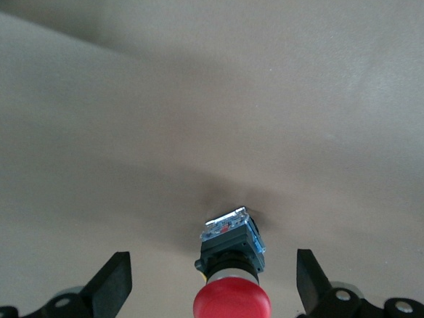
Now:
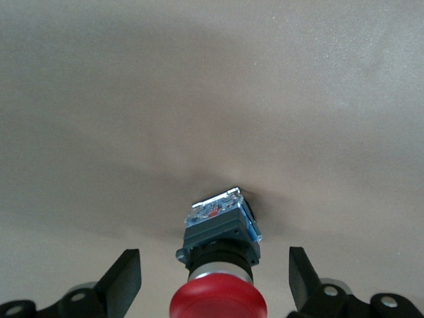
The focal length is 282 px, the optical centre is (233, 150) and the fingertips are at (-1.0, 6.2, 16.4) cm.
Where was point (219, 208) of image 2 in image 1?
[229, 224]
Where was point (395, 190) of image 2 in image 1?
[378, 206]
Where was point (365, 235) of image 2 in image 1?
[356, 246]
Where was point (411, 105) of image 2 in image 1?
[386, 136]
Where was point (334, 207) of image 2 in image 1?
[327, 221]
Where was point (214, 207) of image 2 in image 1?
[225, 224]
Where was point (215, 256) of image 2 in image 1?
[228, 264]
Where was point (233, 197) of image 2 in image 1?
[240, 216]
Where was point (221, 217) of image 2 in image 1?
[231, 232]
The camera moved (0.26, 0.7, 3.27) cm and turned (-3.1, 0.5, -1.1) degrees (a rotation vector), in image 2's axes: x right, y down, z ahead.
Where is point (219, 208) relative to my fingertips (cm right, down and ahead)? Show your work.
Match in image 1: (229, 224)
Lens distortion: small
Corrected for the turn = (229, 224) rotated by (3.1, -0.5, 1.1) degrees = (225, 208)
Parallax in x = 225 − 219 = 6 px, too small to triangulate
Depth by eye ≈ 16.2 cm
Right of the camera = (x − centre x) × depth / focal length = (219 − 233) × 16.2 / 282 = -0.8 cm
Down from the camera = (y − centre y) × depth / focal length = (208 − 150) × 16.2 / 282 = 3.3 cm
Offset = (right, down, depth) − fingertips = (-0.8, 3.3, 16.2) − (-1.0, 6.2, 16.4) = (0.2, -2.9, -0.2) cm
Between the fingers? no
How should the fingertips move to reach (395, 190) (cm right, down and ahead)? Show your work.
Match in image 1: (378, 206)
Lens distortion: small
Corrected for the turn = (378, 206) rotated by (3.1, -0.5, 1.1) degrees = (373, 193)
Parallax in x = 373 − 395 = -22 px
Pixels from centre = 373 − 233 = 140 px
Depth = (focal length × move right − pixels from centre × move ahead) / parallax = (282 × 0.26 − 140 × 3.27) / (-22) = (73.32 − 457.8) / (-22) = -384.48 / (-22) = 17.5 cm
Right of the camera = (x − centre x) × depth / focal length = (395 − 233) × 17.5 / 282 = 10.1 cm
Down from the camera = (y − centre y) × depth / focal length = (190 − 150) × 17.5 / 282 = 2.5 cm
Offset = (right, down, depth) − fingertips = (10.1, 2.5, 17.5) − (-1.0, 6.2, 16.4) = (11.1, -3.7, 1.1) cm
Between the fingers? no
